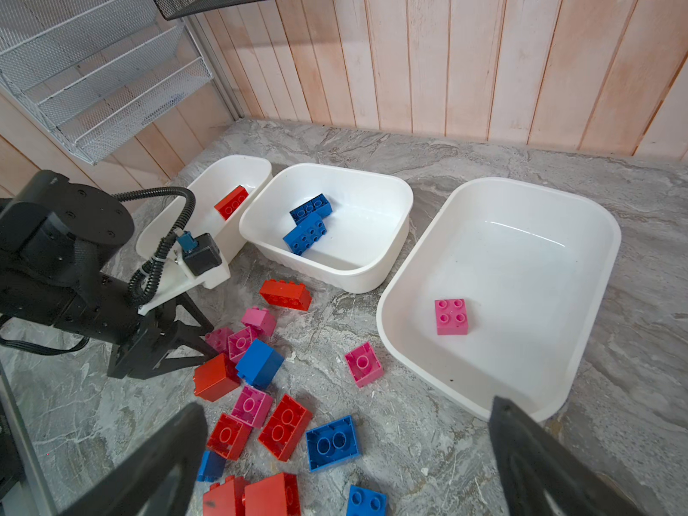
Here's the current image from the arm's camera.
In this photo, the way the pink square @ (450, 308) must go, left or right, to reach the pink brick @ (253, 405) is left.
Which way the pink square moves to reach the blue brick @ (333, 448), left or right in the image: left.
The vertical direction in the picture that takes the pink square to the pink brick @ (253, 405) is down.
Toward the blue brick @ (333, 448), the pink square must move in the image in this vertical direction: down.
